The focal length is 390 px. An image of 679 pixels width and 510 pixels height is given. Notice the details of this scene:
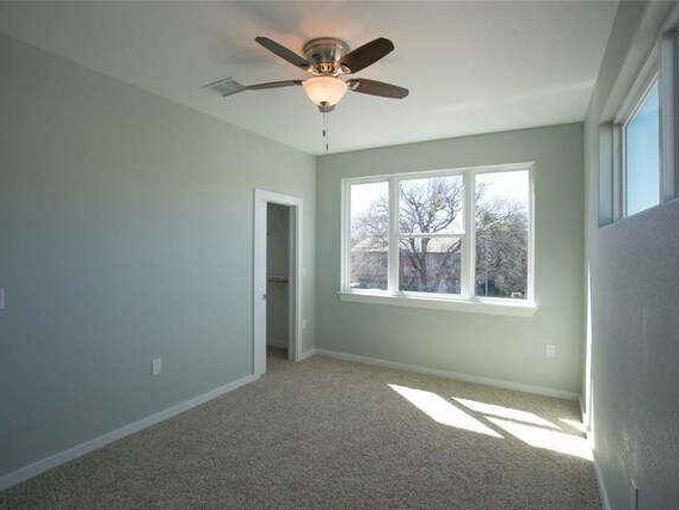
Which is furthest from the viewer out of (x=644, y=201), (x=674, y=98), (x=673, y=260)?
(x=644, y=201)

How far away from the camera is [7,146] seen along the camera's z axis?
2233 millimetres

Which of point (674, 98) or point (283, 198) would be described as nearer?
point (674, 98)

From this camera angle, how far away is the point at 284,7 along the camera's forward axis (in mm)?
1954

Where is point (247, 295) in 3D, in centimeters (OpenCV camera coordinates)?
(-97, 43, 407)

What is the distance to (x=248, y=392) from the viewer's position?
12.4 ft

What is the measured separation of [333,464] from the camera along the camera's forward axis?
2541 millimetres

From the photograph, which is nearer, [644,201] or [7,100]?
[644,201]

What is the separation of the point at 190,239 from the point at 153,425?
1547 mm

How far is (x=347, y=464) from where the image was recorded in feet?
8.35

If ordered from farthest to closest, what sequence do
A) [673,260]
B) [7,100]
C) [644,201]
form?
[7,100] > [644,201] > [673,260]

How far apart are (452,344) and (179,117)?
353cm

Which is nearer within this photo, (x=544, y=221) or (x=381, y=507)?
(x=381, y=507)

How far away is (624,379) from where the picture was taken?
168 cm

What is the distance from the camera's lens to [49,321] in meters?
2.44

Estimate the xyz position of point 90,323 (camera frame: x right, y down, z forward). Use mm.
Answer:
(-1734, 472, 2660)

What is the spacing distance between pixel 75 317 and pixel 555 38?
11.4 ft

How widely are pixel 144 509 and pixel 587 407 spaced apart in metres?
3.11

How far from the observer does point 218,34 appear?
2.21 meters

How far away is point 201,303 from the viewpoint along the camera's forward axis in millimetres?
3533

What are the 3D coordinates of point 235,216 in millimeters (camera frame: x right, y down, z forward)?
(-1052, -386, 3899)

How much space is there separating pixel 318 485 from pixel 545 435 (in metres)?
1.84

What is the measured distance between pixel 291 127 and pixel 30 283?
2569mm
